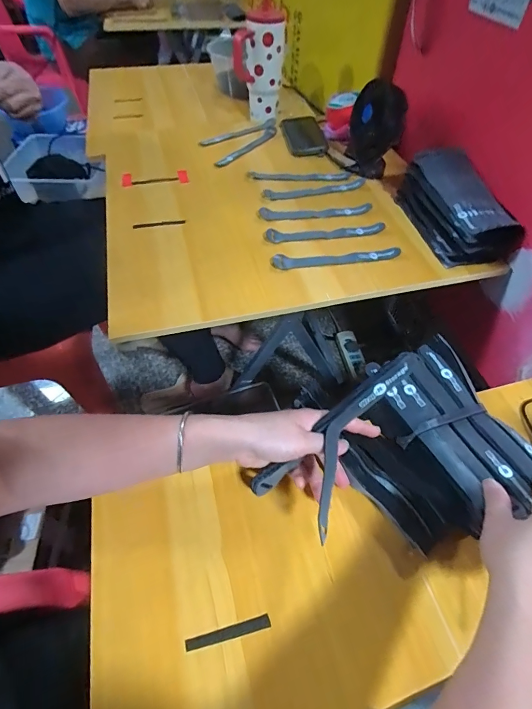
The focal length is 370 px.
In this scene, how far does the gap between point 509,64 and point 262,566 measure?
44.84 inches

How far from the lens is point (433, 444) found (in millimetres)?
390

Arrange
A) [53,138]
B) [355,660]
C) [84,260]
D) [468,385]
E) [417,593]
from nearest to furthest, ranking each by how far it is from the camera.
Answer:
[355,660] < [417,593] < [468,385] < [84,260] < [53,138]

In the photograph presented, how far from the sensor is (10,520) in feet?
2.36

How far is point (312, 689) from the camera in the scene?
297mm

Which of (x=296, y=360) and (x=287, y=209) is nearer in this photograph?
(x=287, y=209)

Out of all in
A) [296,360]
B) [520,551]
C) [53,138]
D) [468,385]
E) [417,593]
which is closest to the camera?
[520,551]

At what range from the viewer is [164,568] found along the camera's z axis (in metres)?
0.35

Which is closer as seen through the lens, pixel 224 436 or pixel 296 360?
pixel 224 436

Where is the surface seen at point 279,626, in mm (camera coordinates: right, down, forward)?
(12, 238, 324)

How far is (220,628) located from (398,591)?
6.43 inches

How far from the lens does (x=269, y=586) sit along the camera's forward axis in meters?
0.34

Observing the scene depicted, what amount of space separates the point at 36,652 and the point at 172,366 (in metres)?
0.80

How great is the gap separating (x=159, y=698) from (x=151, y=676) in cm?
1.6

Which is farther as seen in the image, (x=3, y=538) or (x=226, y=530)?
(x=3, y=538)

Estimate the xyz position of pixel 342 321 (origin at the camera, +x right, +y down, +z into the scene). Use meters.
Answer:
(0.265, -0.113, 1.288)

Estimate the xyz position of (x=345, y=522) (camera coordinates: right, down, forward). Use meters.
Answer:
(0.080, 0.169, 0.374)

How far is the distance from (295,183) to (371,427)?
21.95 inches

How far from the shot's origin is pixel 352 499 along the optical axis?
0.39 m

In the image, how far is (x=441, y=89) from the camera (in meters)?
0.94

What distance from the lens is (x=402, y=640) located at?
31.8 centimetres

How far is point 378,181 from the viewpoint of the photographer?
30.31 inches

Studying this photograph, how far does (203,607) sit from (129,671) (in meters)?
0.07
